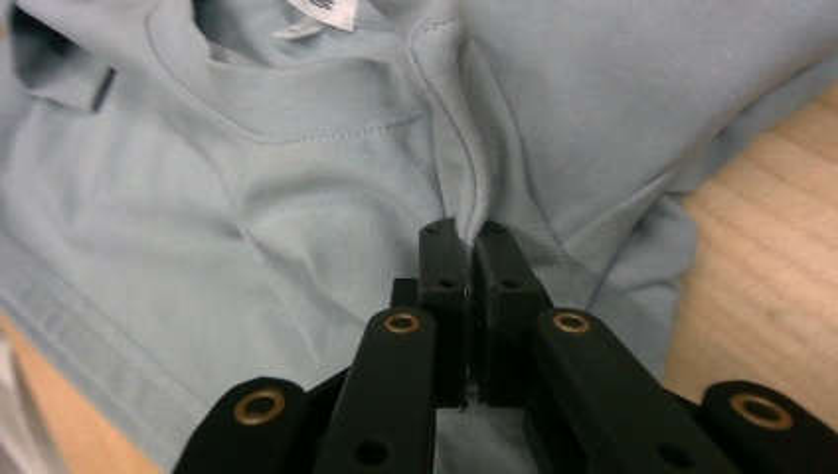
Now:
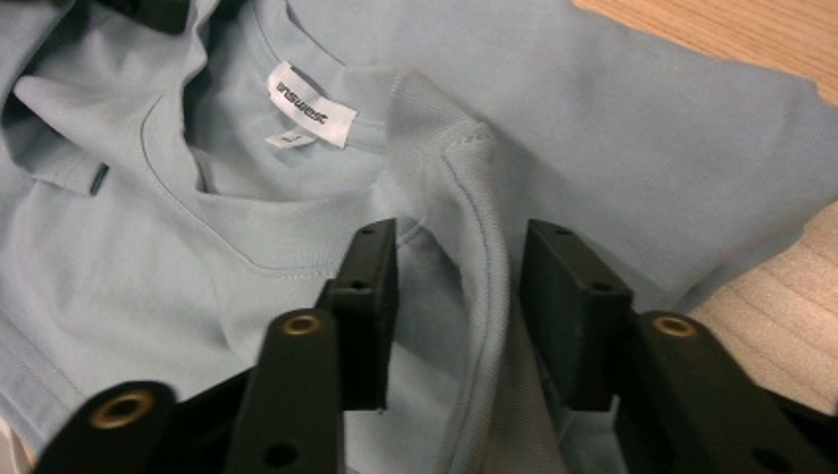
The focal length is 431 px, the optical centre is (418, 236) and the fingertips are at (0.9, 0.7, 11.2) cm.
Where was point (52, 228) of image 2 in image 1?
[54, 146]
